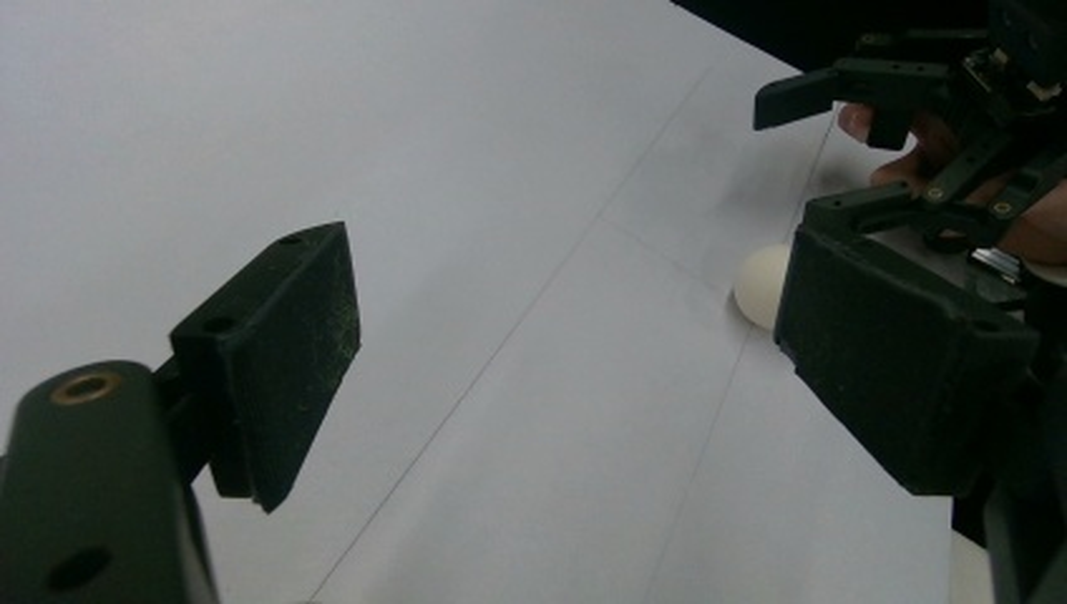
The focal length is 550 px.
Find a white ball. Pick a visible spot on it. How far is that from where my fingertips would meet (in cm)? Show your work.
Where the fingertips would meet: pixel (557, 278), depth ≈ 10.8 cm
White ball: pixel (761, 275), depth ≈ 24.6 cm
Ahead = object depth - fingertip depth = 24.6 - 10.8 = 13.8 cm
Right of the fingertips ≈ 9.8 cm
Down from the fingertips ≈ -0.7 cm
Total distance = √(ahead² + right² + down²) = √(13.8² + 9.8² + (-0.7)²) = 16.9 cm
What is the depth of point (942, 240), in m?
0.315
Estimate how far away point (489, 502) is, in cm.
19.0
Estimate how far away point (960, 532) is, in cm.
22.9
